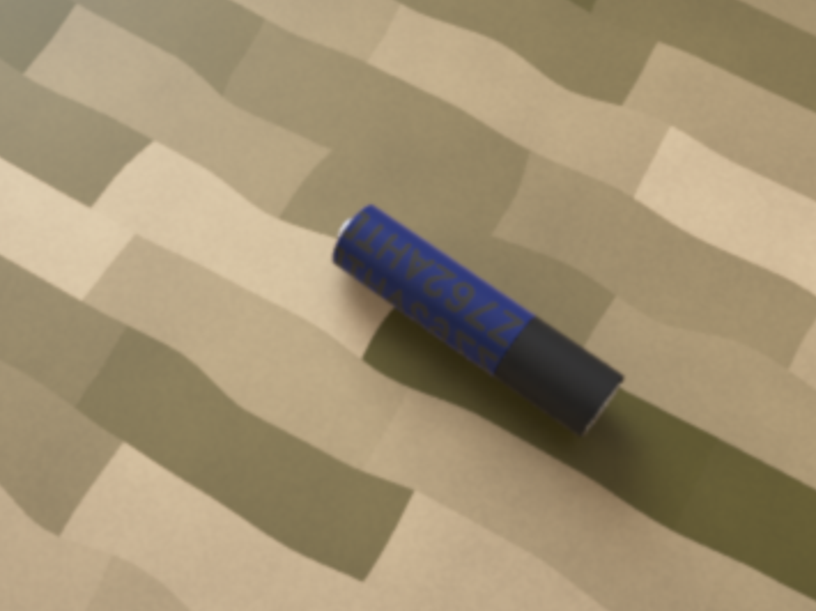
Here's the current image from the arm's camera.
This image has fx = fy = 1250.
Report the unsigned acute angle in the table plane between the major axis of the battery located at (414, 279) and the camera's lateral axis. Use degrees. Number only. 36
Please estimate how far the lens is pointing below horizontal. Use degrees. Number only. 64
